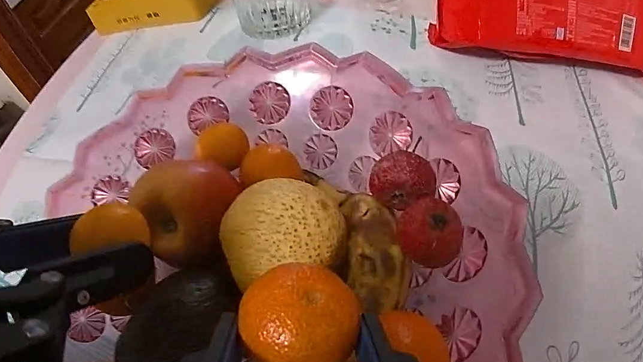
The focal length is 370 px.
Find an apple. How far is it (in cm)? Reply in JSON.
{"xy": [182, 200], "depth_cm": 18.2}
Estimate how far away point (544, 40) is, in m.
0.252
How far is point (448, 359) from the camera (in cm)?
12.7
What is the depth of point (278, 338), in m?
0.104
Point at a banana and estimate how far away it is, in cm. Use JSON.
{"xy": [378, 267], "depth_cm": 17.7}
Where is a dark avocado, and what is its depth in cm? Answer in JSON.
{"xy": [178, 313], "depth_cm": 16.5}
